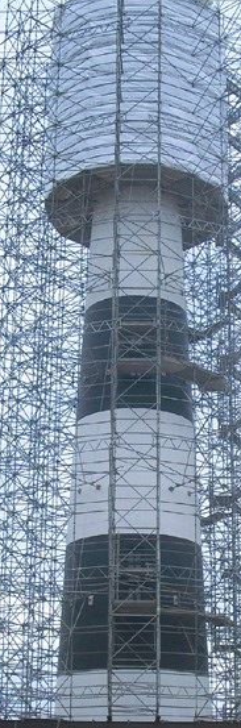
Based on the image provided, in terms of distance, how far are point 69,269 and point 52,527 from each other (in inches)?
379

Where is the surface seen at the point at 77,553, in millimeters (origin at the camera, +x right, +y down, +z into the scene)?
(-1330, 5799, 43755)

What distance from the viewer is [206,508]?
48.1 m

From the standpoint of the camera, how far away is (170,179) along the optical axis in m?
48.8

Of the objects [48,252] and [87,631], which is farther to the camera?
[48,252]

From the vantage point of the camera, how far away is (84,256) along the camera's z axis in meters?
51.6

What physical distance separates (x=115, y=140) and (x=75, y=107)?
2.97m

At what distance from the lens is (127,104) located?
48843 mm

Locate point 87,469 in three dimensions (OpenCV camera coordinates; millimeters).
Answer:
(-1033, 3302, 44928)

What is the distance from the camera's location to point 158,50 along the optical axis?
49.0m

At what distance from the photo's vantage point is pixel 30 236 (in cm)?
5093

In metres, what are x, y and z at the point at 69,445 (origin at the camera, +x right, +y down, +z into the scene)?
(-1.69, 2.69, 47.24)

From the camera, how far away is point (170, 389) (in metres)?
46.1

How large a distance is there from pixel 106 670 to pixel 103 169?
1668 centimetres

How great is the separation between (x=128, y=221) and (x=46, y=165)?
4.49 meters

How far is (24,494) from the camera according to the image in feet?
156

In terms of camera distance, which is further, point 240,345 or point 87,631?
point 240,345

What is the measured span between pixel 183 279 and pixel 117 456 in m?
7.37

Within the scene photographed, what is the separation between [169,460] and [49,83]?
15443 mm

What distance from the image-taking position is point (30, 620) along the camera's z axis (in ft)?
148
